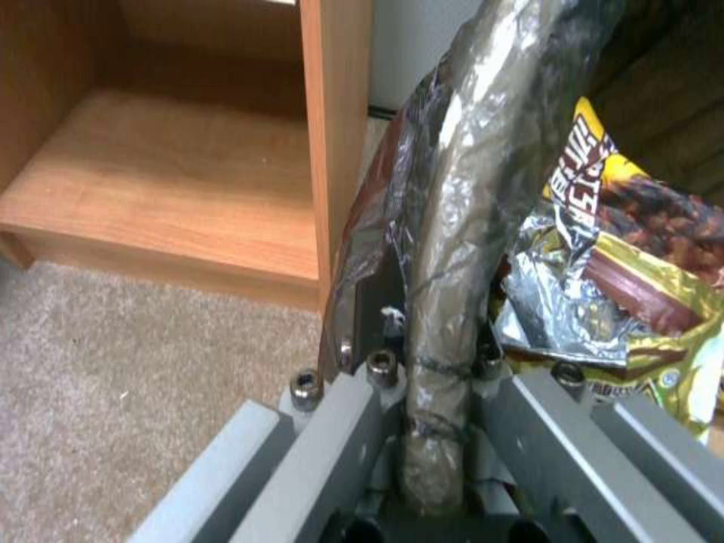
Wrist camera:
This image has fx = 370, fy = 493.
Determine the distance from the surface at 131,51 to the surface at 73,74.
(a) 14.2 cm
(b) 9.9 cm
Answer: (b) 9.9 cm
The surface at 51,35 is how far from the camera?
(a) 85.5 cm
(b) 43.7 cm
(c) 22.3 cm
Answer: (b) 43.7 cm
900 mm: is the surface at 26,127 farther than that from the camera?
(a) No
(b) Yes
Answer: (a) No
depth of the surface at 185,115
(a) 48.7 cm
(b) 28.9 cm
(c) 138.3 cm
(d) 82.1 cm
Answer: (a) 48.7 cm
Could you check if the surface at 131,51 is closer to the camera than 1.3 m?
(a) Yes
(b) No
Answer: (a) Yes
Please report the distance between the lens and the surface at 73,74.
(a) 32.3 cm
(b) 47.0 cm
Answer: (b) 47.0 cm
